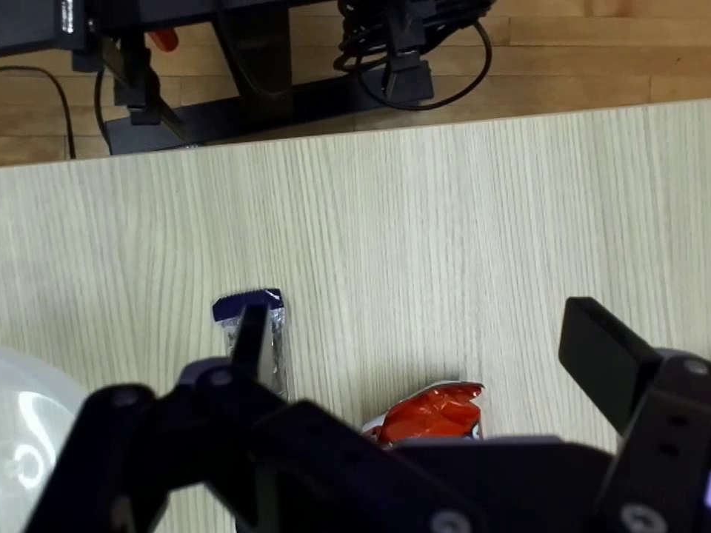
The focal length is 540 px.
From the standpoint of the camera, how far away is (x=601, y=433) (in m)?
0.394

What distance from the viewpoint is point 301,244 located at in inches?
14.38

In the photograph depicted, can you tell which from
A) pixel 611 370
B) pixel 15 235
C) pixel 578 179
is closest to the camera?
pixel 611 370

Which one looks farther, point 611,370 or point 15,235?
point 15,235

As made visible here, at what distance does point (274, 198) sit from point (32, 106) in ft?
3.028

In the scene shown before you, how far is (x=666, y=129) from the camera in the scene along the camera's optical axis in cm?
39.0

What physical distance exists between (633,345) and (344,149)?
264 mm

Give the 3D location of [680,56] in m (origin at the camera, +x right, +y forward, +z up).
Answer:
(0.659, 1.151, 0.429)

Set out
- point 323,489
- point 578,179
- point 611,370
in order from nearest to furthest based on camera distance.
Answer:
point 323,489
point 611,370
point 578,179

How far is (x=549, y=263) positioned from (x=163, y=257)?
26.5cm

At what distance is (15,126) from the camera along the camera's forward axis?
3.347 feet

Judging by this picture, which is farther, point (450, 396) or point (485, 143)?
point (485, 143)

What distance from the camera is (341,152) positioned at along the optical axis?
366mm

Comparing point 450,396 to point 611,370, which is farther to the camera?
point 450,396

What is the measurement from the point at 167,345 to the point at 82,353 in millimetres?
57

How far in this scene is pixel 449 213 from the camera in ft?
1.233

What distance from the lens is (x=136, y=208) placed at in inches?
13.85

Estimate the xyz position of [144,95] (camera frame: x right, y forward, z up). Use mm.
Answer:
(-153, 380, 124)

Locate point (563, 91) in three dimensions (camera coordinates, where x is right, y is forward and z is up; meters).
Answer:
(0.420, 1.127, 0.356)

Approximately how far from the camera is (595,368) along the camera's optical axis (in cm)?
14.5

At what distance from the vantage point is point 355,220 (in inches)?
14.51

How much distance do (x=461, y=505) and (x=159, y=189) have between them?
12.85 inches

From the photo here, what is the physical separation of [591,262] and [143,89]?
1.115 ft
